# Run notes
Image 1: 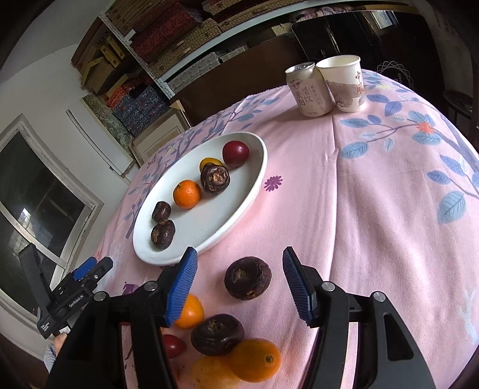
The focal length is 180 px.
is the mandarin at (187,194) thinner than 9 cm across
Yes
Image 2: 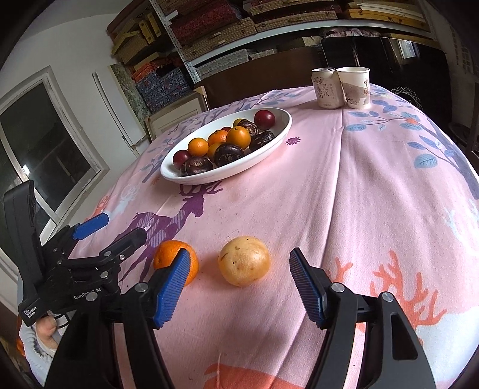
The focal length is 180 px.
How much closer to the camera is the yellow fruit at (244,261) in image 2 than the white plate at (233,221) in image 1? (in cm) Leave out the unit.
4.5
